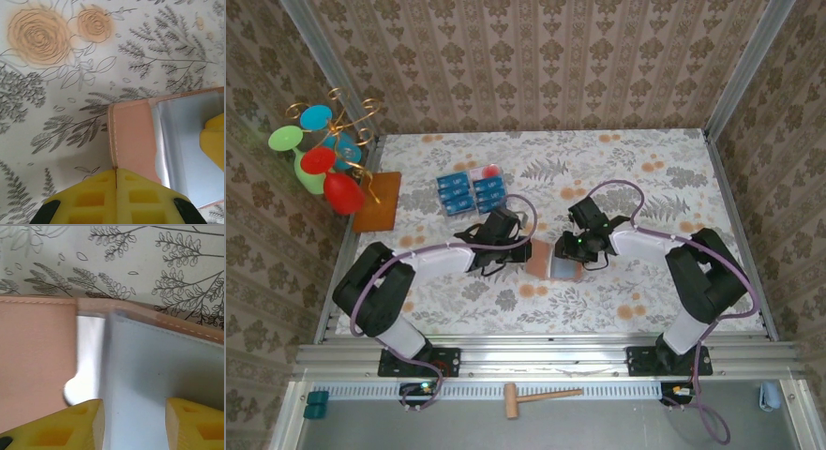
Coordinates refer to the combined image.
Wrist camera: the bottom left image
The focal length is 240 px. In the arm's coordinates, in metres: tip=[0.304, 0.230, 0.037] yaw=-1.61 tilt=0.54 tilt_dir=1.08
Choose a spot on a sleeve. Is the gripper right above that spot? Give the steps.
Sleeve: pixel (179, 363)
Spot straight below the gripper: (148, 395)
Gap right in the picture: about 0.014 m
Gap up in the picture: about 0.018 m
Picture right, in the arm's axes = (cos(yaw), sin(yaw)) = (cos(-1.61), sin(-1.61)) = (-0.039, -0.999)
Picture up, in the arm's axes = (-sin(yaw), cos(yaw)) = (0.999, -0.039)
Move = gap right * picture right + gap up * picture up = 0.014 * (-0.039, -0.999) + 0.018 * (0.999, -0.039) = (0.017, -0.015) m
New position = tip + move = (0.304, 0.230) + (0.017, -0.015) = (0.321, 0.215) m
Length of the move = sqrt(0.017^2 + (-0.015)^2) = 0.023 m
Lined up (within 0.02 m)? 0.023 >= 0.02, so no
